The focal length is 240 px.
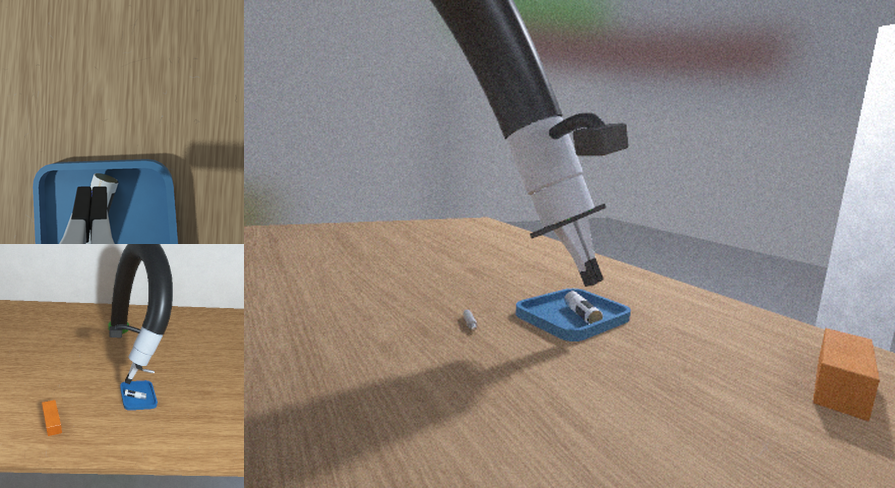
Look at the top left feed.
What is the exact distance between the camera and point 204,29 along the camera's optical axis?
198mm

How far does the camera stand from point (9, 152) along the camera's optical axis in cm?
22.9

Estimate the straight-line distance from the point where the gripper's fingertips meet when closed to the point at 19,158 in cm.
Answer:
11.2

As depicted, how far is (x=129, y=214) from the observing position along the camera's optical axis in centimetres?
20.0

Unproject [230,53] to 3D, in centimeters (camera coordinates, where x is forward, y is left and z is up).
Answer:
(19.3, -8.4, 5.4)

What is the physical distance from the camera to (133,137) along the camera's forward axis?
8.08 inches

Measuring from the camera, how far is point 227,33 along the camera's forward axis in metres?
0.194

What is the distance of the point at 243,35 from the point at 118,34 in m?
0.100

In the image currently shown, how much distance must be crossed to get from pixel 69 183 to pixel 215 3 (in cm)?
19.4

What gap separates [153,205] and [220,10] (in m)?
0.165

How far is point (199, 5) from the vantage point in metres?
0.199

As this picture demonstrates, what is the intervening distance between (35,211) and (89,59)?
0.144 m

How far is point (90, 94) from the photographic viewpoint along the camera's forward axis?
21.5cm

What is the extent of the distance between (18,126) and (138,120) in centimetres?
11.7

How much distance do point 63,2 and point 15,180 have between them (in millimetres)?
178

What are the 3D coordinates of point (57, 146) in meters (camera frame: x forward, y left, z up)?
(0.219, 0.060, -0.023)

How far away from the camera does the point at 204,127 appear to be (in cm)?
19.4

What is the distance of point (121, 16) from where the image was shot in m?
0.212

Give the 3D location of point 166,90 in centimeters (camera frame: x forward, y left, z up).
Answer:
(20.2, -3.6, 2.6)
